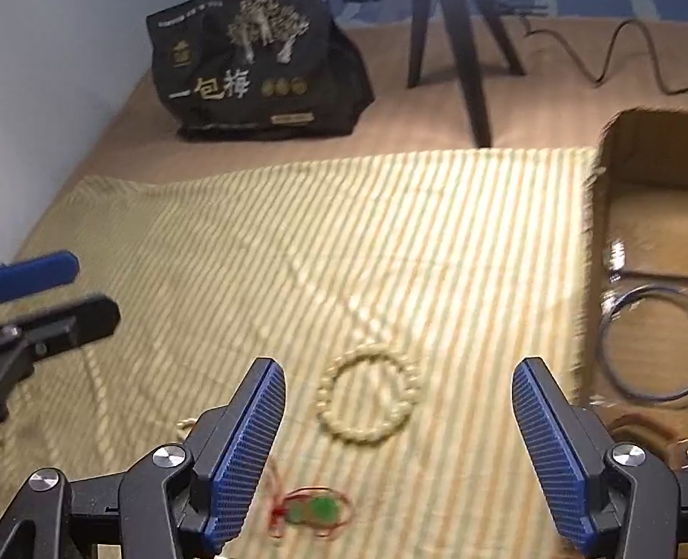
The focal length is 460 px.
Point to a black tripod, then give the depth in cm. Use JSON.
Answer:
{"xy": [453, 14], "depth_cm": 30.1}

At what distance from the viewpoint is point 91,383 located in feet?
1.100

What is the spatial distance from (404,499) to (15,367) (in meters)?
0.189

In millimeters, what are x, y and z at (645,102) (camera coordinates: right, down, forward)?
(264, -155, 318)

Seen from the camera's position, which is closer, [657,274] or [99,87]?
[657,274]

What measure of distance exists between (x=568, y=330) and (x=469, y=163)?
0.516 ft

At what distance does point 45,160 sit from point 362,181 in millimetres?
492

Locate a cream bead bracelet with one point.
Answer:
(368, 397)

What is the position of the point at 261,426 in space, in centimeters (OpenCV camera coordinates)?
(-1.9, 3.4, 10.0)

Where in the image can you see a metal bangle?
(657,345)

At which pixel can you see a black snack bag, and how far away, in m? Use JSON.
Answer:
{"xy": [252, 66], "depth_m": 0.411}

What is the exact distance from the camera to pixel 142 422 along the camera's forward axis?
0.298m

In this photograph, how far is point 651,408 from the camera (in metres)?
0.190

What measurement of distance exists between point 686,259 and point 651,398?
9.4 centimetres

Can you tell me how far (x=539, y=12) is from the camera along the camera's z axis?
477 millimetres

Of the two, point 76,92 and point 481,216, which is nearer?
point 481,216

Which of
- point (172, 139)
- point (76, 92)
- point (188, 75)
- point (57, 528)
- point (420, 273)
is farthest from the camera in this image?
point (76, 92)

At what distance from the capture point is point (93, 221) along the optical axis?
465 millimetres

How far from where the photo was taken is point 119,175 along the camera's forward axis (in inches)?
20.07

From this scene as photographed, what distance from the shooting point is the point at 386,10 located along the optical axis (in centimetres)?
57.5

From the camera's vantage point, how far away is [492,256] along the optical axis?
0.281m
